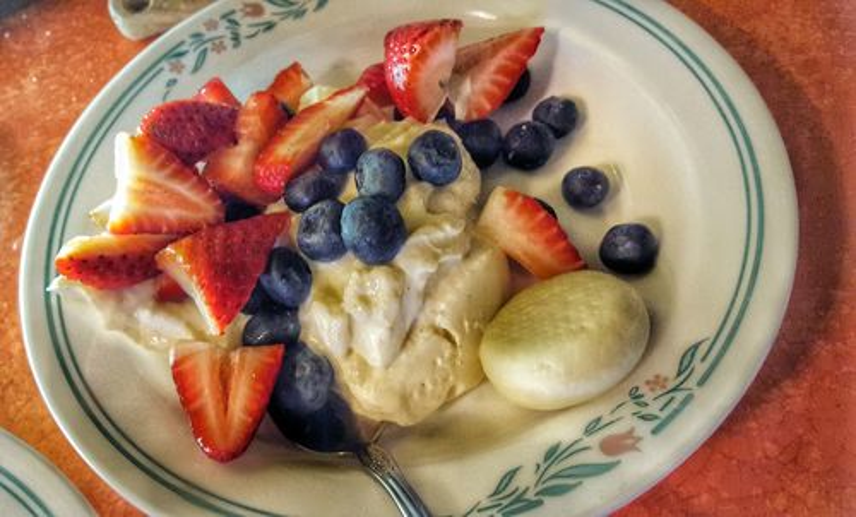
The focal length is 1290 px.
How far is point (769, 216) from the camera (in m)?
0.351
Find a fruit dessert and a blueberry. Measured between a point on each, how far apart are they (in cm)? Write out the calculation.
Fruit dessert: pixel (358, 245), depth ≈ 35.2 cm
Blueberry: pixel (302, 380), depth ≈ 34.9 cm
Difference across the image ≈ 3.9 cm
Depth difference = 35.2 − 34.9 = 0.3 cm
Distance = √(difference across the image² + depth difference²) = √(3.9² + 0.3²) = 3.9 cm
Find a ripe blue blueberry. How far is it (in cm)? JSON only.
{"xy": [374, 230], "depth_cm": 34.9}
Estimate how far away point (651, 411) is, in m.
0.330
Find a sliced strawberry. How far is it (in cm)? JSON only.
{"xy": [223, 264], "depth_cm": 36.0}
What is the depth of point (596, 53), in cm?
40.2
